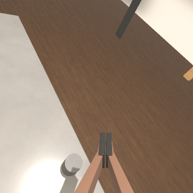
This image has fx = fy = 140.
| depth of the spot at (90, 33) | 236.0 cm |
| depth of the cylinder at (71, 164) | 20.6 cm |
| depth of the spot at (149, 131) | 143.5 cm |
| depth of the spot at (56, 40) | 181.9 cm |
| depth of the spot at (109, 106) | 144.4 cm |
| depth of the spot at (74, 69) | 159.8 cm |
